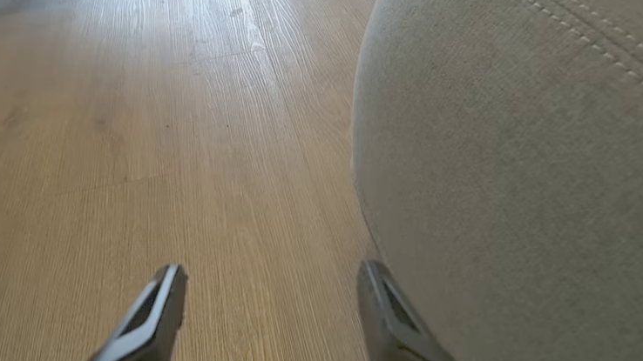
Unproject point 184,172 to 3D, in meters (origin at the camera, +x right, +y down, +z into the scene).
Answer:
(-0.191, -0.011, 0.583)

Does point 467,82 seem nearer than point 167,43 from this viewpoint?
Yes

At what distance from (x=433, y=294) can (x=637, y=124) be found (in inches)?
5.79

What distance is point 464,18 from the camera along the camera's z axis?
21.2 cm

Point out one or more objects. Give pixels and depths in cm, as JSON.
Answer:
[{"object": "grey stitched seat", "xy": [580, 154], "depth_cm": 15.2}]

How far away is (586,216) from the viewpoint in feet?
0.488

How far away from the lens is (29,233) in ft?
1.684

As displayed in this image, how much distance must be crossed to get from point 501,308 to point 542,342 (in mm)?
25

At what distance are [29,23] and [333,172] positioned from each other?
84.8 centimetres

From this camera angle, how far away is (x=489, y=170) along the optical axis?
19.4 cm

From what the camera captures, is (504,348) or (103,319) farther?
(103,319)

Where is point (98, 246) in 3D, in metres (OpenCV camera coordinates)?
(-0.274, 0.082, 0.498)

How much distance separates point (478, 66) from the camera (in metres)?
0.199

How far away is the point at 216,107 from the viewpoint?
68.4cm

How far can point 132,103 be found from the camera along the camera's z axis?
2.304 ft

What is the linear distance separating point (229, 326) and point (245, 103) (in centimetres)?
37.9

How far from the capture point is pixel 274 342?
1.362ft

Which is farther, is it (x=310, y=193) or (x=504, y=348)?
(x=310, y=193)
